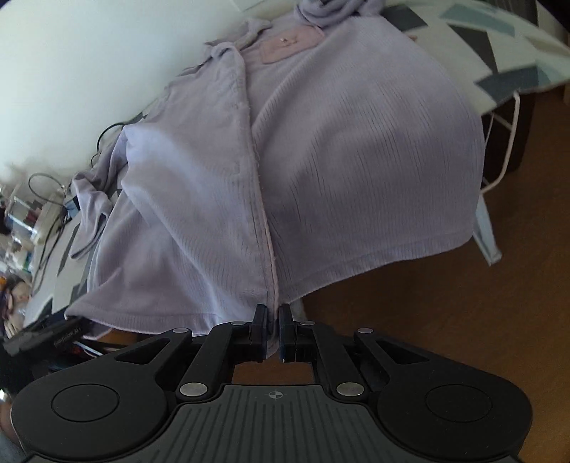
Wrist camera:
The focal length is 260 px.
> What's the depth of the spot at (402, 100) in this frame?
~7.3 in
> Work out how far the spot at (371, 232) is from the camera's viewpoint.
~8.8 in
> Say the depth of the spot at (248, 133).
~9.2 in
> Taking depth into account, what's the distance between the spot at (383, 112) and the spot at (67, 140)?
~36.4 in
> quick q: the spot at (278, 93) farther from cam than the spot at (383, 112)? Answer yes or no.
Yes
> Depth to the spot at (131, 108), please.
~25.3 in
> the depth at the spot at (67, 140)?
~25.2 in
